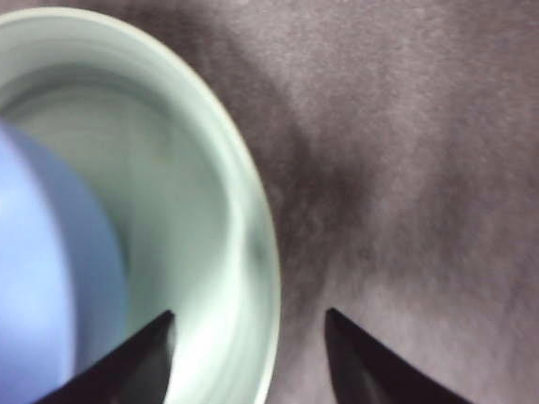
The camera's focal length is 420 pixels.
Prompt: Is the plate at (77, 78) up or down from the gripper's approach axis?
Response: It's up.

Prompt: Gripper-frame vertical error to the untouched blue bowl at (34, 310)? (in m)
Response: Move the gripper 0.029 metres down.

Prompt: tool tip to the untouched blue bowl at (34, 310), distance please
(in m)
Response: Roughly 0.111 metres.

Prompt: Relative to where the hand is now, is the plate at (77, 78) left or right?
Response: Should be left.

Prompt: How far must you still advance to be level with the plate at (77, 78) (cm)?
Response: Around 9.0 centimetres forward.

